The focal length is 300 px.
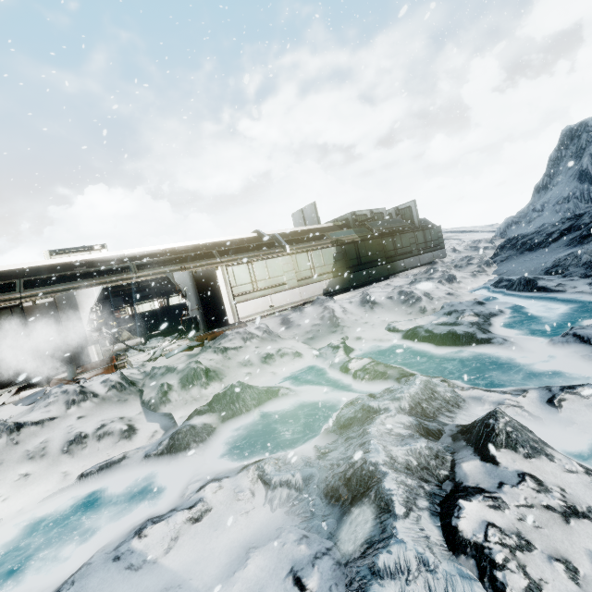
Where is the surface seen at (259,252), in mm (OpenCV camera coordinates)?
(-1876, -2256, 15195)

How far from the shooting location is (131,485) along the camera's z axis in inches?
203

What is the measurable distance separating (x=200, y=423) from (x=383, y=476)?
4241 mm

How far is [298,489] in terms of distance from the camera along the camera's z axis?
3787 millimetres

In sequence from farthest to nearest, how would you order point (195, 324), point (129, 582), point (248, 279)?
point (248, 279)
point (195, 324)
point (129, 582)

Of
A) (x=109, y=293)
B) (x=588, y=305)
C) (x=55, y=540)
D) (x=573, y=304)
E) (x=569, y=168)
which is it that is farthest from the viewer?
(x=569, y=168)

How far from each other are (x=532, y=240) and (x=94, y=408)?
927 inches

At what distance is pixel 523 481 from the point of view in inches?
112

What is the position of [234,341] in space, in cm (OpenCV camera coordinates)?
(-208, 155, 1001)

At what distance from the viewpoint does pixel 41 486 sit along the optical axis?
5.28 meters

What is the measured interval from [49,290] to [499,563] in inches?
526

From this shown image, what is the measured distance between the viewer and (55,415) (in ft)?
22.0

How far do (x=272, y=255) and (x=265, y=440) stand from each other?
10.6m

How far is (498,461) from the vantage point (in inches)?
124

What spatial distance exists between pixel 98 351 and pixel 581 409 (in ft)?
42.8

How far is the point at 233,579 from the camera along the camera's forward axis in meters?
2.88

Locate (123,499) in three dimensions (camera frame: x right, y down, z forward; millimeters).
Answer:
(-2871, 3379, 4926)

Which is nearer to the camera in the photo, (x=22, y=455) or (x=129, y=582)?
(x=129, y=582)

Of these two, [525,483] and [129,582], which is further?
[129,582]

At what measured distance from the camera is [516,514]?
2.54 metres

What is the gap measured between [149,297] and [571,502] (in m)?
20.7

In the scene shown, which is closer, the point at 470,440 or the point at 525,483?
the point at 525,483

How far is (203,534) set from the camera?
3.51m
